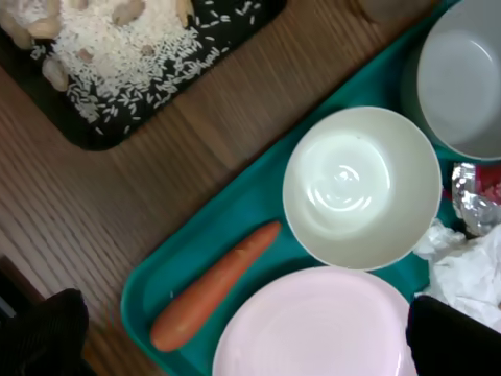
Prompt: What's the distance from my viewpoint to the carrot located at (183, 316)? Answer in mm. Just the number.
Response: 258

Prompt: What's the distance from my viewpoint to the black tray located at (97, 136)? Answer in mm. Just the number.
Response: 259

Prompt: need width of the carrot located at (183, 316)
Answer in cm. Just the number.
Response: 2.4

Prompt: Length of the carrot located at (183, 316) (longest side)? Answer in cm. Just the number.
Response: 13.4

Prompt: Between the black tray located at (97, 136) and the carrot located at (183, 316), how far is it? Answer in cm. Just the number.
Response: 15.3

